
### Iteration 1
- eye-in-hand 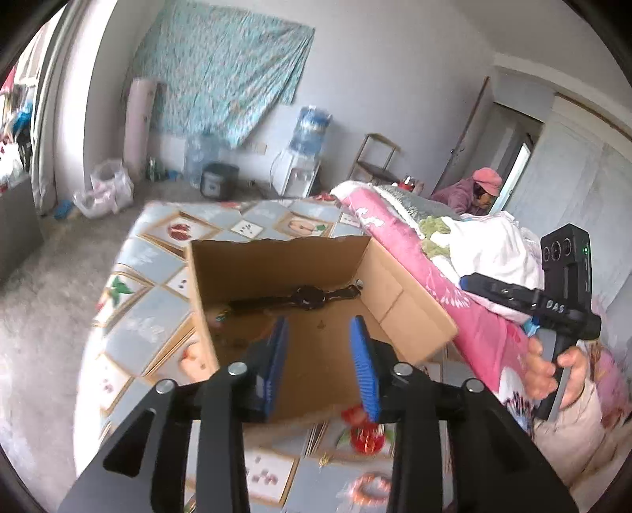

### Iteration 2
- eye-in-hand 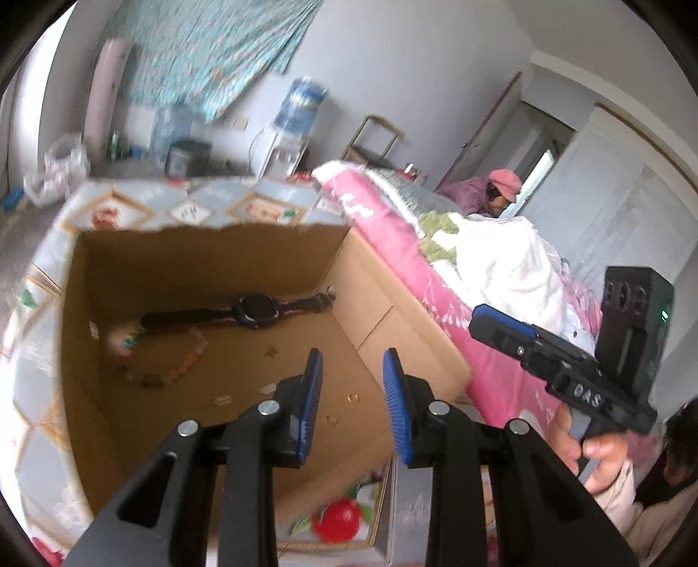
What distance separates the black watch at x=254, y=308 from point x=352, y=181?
529 mm
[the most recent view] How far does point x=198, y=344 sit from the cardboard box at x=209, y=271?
74 mm
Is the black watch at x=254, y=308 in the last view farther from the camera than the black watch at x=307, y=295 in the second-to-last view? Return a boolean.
false
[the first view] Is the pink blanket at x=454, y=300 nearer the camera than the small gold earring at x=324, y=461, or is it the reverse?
the small gold earring
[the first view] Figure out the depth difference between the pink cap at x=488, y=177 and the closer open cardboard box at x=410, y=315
870 mm
